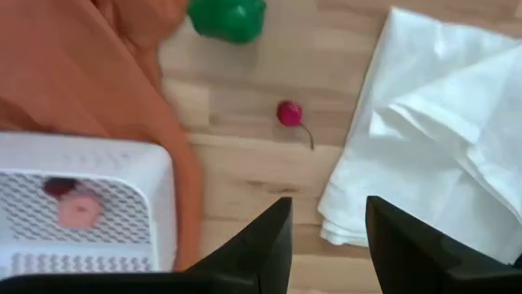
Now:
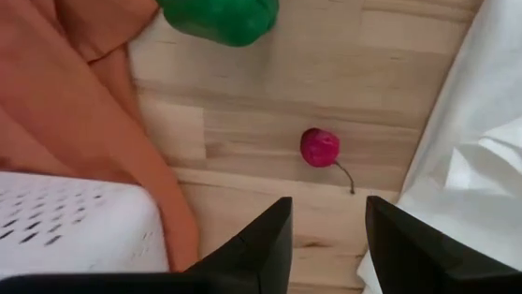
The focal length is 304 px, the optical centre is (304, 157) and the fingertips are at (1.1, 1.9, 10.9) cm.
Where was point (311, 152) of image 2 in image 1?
[284, 116]
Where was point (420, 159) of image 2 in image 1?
[355, 121]
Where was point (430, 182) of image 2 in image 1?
[361, 135]
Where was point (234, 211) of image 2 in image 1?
[228, 164]
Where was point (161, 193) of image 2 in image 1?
[176, 150]
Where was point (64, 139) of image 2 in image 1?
[104, 111]
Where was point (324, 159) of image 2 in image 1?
[292, 121]
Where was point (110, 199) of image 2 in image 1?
[137, 156]
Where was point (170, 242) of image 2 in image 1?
[179, 191]
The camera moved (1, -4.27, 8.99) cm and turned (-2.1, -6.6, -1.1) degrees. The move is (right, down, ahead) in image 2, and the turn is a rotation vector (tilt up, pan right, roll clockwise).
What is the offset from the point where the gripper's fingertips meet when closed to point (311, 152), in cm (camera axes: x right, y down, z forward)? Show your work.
Same point in image 1: (284, 116)
Lens distortion: small
Corrected for the turn = (284, 116) rotated by (2.1, 6.6, 1.1) degrees = (320, 105)
Disparity in y = 105 - 152 = -47 px
Pixels from centre = 105 - 157 = -52 px
Depth = (focal length * move down - pixels from centre * move ahead) / disparity = (304 * (-4.27) - (-52) * 8.99) / (-47) = (-1298.08 - (-467.48)) / (-47) = -830.6 / (-47) = 17.7 cm
Right of the camera = (x - centre x) * depth / focal length = (311 - 304) * 17.7 / 304 = 0.4 cm
Down from the camera = (y - centre y) * depth / focal length = (152 - 157) * 17.7 / 304 = -0.3 cm
From the fingertips = (right, down, depth) - fingertips = (0.4, -0.3, 17.7) - (1.1, 1.9, 10.9) = (-0.7, -2.2, 6.8) cm
Between the fingers? no
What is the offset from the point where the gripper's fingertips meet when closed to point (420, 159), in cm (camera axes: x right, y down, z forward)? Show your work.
Same point in image 1: (355, 121)
Lens distortion: small
Corrected for the turn = (355, 121) rotated by (2.1, 6.6, 1.1) degrees = (393, 110)
Disparity in y = 110 - 159 = -49 px
Pixels from centre = 110 - 157 = -47 px
Depth = (focal length * move down - pixels from centre * move ahead) / disparity = (304 * (-4.27) - (-47) * 8.99) / (-49) = (-1298.08 - (-422.53)) / (-49) = -875.55 / (-49) = 17.9 cm
Right of the camera = (x - centre x) * depth / focal length = (420 - 304) * 17.9 / 304 = 6.8 cm
Down from the camera = (y - centre y) * depth / focal length = (159 - 157) * 17.9 / 304 = 0.1 cm
From the fingertips = (right, down, depth) - fingertips = (6.8, 0.1, 17.9) - (1.1, 1.9, 10.9) = (5.7, -1.8, 7.0) cm
Between the fingers? no
